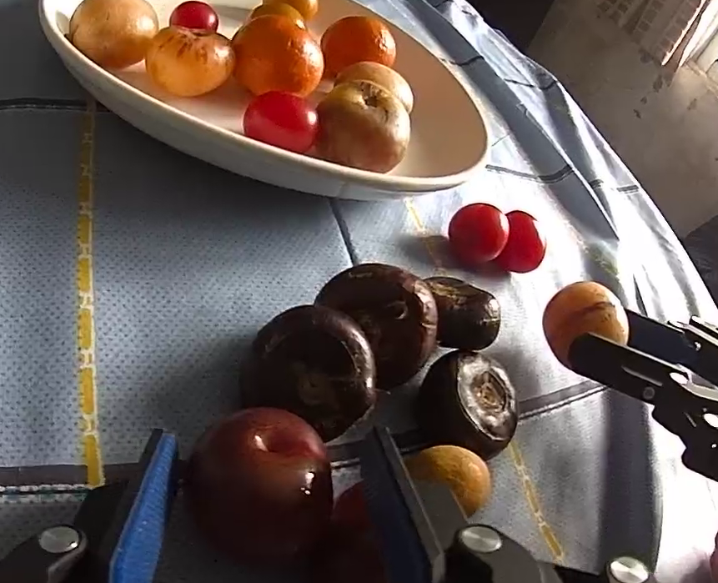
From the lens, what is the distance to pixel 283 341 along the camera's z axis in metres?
0.142

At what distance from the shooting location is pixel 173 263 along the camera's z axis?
16.8 centimetres

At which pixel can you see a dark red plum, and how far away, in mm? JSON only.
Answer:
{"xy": [259, 494], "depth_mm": 105}

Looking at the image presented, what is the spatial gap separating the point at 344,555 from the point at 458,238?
16.6cm

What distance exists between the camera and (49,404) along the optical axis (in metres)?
0.119

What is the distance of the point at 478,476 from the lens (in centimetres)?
14.8

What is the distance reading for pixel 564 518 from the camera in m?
0.185

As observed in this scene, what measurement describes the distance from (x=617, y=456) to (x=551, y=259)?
129 millimetres

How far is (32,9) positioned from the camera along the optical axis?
226 mm

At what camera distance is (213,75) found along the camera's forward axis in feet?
0.669

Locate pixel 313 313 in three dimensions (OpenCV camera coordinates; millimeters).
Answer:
(-13, 6, 146)

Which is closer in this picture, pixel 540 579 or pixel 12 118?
pixel 540 579

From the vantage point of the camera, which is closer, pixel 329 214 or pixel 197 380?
pixel 197 380

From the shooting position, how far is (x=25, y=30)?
211 millimetres

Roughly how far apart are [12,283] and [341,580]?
13.1 centimetres

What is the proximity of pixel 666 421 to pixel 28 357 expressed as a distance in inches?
8.78

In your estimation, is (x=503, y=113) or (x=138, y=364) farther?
(x=503, y=113)

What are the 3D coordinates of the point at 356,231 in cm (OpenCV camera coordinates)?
(-0.1, -2.6, 22.6)
